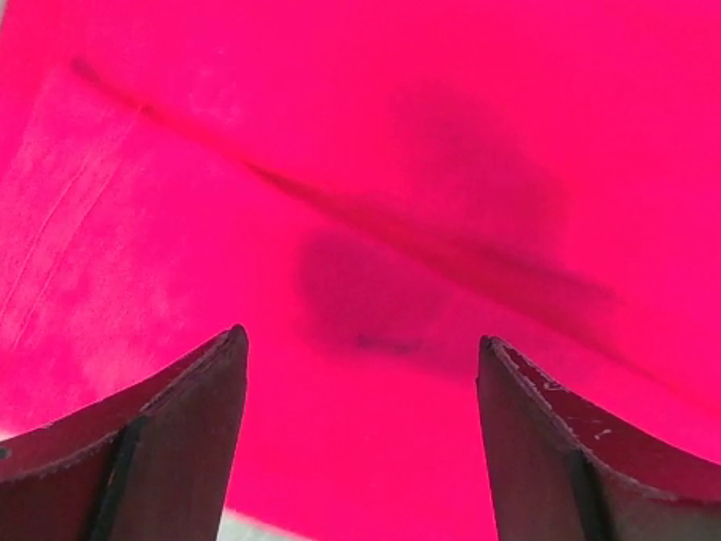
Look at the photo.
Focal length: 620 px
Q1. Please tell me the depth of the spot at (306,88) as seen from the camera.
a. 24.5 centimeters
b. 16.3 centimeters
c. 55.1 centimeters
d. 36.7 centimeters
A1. b

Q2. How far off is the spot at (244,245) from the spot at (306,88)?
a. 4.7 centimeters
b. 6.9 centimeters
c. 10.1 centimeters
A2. a

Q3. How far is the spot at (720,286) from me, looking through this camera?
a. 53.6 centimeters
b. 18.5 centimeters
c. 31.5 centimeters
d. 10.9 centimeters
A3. b

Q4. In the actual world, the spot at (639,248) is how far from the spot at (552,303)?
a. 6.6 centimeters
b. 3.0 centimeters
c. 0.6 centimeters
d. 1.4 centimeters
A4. b

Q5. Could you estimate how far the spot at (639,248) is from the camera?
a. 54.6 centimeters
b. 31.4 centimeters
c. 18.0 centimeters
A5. c

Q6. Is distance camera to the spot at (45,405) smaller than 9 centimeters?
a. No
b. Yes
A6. a

